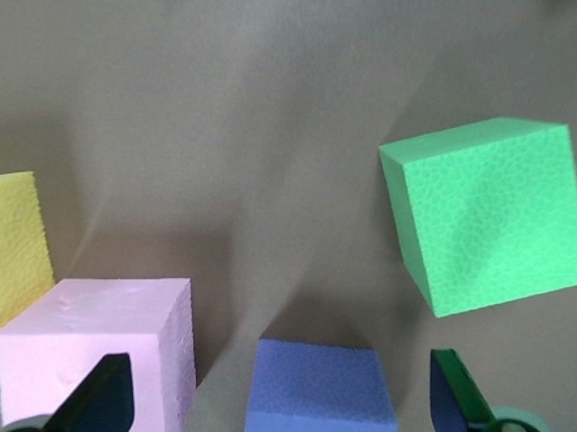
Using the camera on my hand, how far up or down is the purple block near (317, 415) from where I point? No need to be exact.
down by 0.04 metres
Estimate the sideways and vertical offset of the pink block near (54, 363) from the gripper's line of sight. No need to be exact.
left by 0.09 metres, then down by 0.01 metres
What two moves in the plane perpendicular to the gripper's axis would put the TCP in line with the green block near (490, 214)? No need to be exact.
right by 0.07 metres, then up by 0.04 metres
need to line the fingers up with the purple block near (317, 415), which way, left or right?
right
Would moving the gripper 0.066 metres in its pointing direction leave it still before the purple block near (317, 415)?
no
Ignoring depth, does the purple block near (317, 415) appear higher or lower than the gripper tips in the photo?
lower
